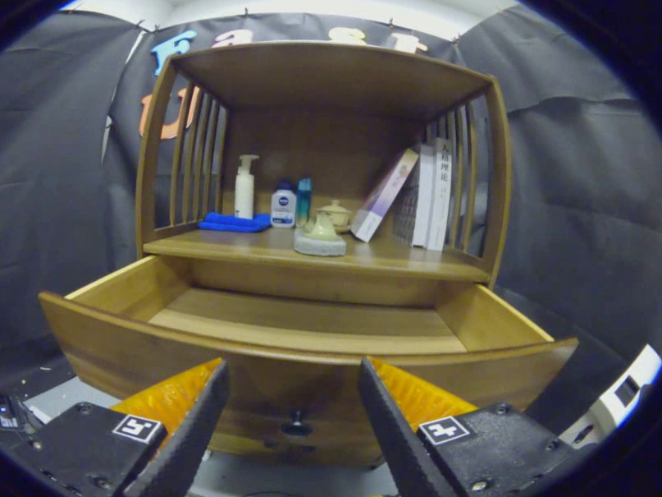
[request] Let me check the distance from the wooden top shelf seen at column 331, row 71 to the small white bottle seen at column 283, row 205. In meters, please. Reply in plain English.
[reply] The Euclidean distance from the wooden top shelf seen at column 331, row 71 to the small white bottle seen at column 283, row 205 measures 0.383 meters.
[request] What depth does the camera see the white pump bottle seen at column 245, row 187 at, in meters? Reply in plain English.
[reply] Looking through the camera, the white pump bottle seen at column 245, row 187 is about 0.587 meters away.
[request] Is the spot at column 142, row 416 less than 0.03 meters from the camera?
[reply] no
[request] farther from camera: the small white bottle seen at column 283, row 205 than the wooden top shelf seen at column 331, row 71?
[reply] yes
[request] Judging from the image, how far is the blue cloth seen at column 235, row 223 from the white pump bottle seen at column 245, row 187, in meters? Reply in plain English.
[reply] The real-world distance between the blue cloth seen at column 235, row 223 and the white pump bottle seen at column 245, row 187 is approximately 0.116 meters.
